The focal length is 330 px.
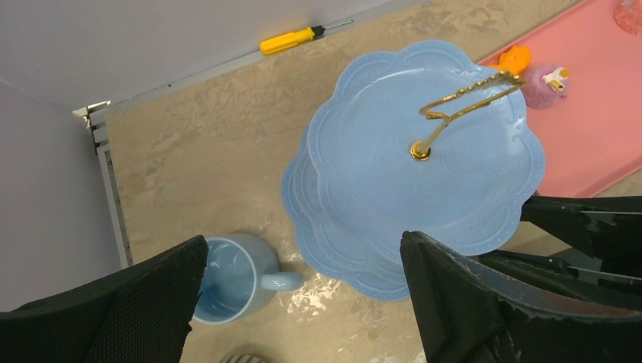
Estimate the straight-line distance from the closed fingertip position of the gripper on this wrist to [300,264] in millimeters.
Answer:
289

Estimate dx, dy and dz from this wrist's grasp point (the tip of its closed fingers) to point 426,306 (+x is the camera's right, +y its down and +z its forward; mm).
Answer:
(47, 23, -22)

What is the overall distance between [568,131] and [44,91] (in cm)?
70.8

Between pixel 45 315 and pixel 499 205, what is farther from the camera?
pixel 499 205

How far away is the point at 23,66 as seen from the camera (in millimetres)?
397

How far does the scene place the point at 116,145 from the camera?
0.478 metres

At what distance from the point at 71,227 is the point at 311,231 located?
13.63 inches

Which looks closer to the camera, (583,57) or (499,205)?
(499,205)

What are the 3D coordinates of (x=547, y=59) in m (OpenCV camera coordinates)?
(0.303, -0.171, 0.440)

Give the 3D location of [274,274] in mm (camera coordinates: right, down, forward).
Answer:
(-57, 100, 363)

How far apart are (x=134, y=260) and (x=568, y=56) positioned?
65.6cm

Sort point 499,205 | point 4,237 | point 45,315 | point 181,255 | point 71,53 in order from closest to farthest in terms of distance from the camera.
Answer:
point 45,315
point 181,255
point 499,205
point 4,237
point 71,53

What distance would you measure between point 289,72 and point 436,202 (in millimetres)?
334

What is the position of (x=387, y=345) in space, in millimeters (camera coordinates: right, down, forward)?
(75, 197, 397)

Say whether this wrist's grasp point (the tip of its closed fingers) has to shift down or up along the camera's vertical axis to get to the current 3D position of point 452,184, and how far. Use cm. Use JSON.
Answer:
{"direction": "up", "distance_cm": 2.5}

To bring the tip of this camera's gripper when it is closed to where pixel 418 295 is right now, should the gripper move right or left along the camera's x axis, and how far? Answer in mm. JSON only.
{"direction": "right", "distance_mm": 46}

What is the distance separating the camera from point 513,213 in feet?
0.673

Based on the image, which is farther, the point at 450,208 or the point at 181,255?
the point at 450,208

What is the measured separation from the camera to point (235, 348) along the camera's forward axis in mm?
412

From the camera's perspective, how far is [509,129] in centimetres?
22.2

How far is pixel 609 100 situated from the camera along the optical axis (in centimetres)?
42.2

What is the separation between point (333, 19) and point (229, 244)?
0.364 m

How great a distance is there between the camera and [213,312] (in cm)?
36.6

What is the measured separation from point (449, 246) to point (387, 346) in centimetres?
24.4

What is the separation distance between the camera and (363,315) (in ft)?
1.331

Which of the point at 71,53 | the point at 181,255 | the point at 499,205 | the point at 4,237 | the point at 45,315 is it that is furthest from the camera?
the point at 71,53

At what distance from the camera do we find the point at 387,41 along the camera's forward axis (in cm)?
47.3
